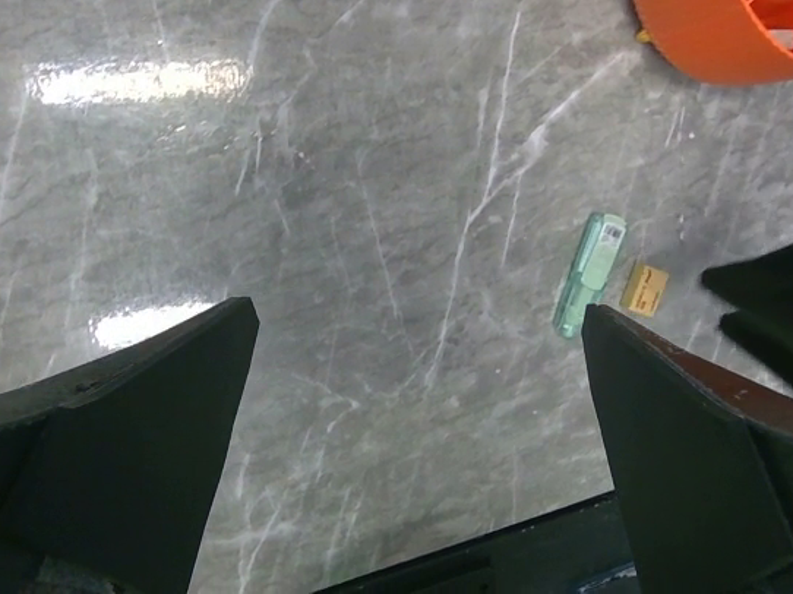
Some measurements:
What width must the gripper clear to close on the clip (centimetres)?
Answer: Approx. 2.6 centimeters
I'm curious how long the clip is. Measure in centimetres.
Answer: Approx. 8.6 centimeters
